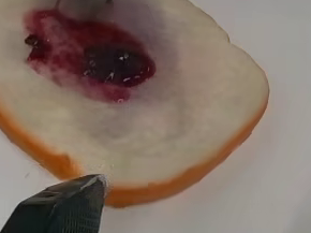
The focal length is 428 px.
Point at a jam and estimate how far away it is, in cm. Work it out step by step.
Location: (88, 55)
Edges: (25, 41), (153, 74)
Size in the image = √((153 - 25)² + (74 - 41)²) = 132 px
Real size ≈ 5.2 cm
Depth = focal length · real size / size in the image = 428 · 5.2 / 132 = 16.9 cm
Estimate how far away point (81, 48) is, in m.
0.172
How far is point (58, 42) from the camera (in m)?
0.171
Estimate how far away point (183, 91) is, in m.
0.170
